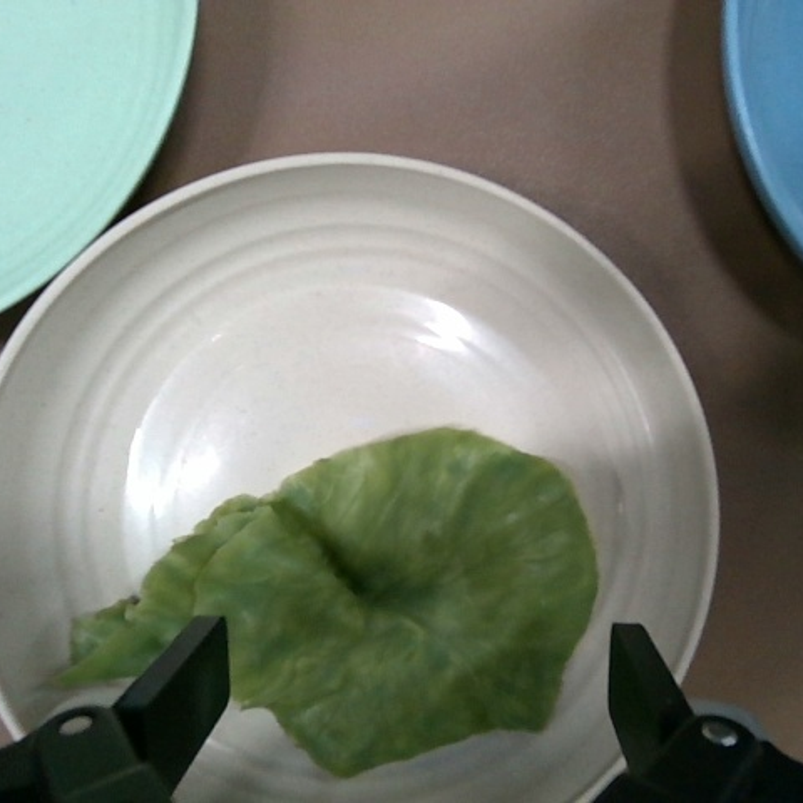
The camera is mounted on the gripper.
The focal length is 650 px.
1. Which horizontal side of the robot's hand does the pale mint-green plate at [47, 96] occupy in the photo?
left
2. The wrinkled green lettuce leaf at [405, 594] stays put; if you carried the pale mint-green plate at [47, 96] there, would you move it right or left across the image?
right
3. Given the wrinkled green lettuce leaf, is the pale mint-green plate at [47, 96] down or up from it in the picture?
up
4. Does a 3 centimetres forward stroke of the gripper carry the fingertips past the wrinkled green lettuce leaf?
yep
